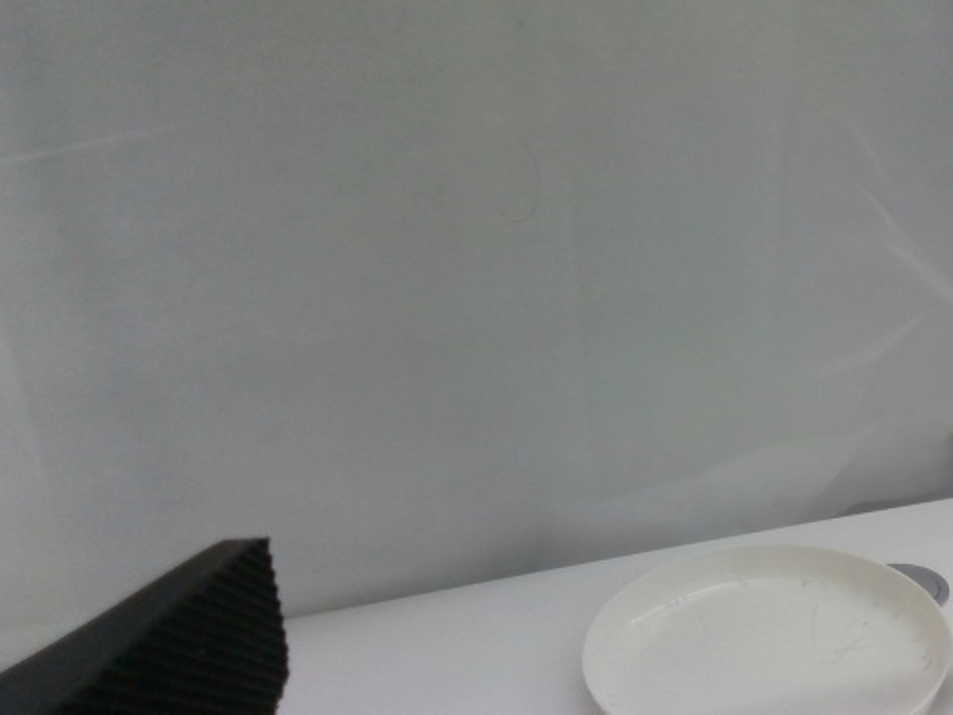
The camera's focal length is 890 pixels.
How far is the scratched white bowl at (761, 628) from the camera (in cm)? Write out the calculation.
Actual size ≈ 18.8 cm
Opposite edges: (590, 630), (948, 630)
Apparent size = 948 - 590 = 358 px
Distance = focal length × actual size / apparent size = 890 × 18.8 / 358 = 46.7 cm
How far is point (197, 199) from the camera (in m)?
0.533
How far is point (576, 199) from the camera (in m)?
0.573
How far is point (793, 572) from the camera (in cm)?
54.4
